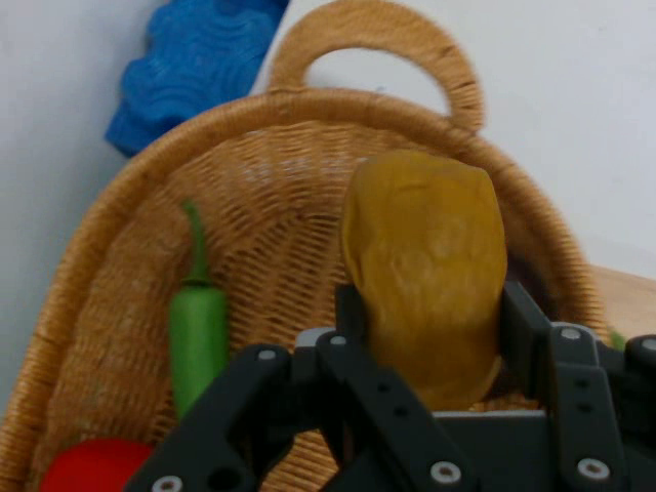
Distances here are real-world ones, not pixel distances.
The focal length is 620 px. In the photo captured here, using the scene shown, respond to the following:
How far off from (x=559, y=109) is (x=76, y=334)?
0.316m

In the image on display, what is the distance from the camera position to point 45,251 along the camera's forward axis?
18.46 inches

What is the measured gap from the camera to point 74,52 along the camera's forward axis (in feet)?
1.547

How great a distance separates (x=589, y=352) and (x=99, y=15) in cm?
47.0

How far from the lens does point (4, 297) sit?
1.454 ft

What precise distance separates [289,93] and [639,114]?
228mm

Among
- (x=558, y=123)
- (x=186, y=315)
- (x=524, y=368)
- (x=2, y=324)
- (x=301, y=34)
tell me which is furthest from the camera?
(x=2, y=324)

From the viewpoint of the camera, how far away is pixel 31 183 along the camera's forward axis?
0.452 metres

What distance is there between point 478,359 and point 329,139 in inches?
7.67

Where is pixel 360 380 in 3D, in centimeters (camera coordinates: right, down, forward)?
(0.6, 2.6, 11.9)

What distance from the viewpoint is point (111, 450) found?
1.014 feet

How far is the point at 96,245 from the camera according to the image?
319 mm

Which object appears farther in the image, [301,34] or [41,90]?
[41,90]

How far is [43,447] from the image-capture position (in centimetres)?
30.3

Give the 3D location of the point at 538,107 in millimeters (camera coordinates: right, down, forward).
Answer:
(134, -89, 400)

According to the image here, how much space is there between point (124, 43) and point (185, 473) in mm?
487

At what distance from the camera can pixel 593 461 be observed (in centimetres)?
9.4

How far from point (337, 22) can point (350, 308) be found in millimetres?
173

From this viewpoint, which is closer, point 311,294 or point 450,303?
point 450,303

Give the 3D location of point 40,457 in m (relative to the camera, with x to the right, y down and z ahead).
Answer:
(-0.139, 0.102, 0.301)

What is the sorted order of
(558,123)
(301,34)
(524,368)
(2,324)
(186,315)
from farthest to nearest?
(2,324)
(558,123)
(186,315)
(301,34)
(524,368)

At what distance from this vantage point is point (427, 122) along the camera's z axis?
0.313m

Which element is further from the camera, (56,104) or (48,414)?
(56,104)
